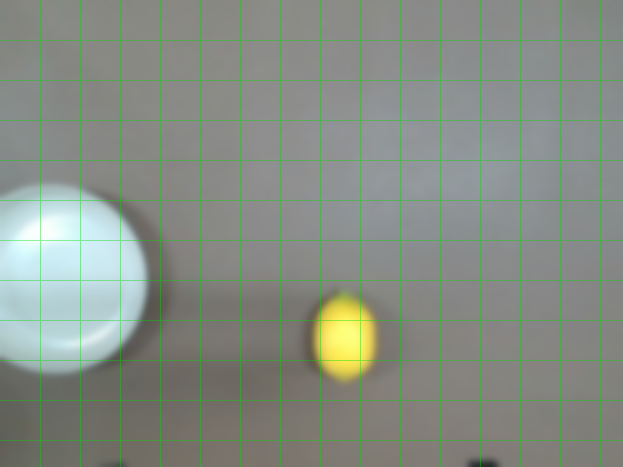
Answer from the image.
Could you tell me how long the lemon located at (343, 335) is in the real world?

3.6 inches.

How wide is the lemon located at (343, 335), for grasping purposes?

2.5 inches.

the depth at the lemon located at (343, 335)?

22.3 inches.

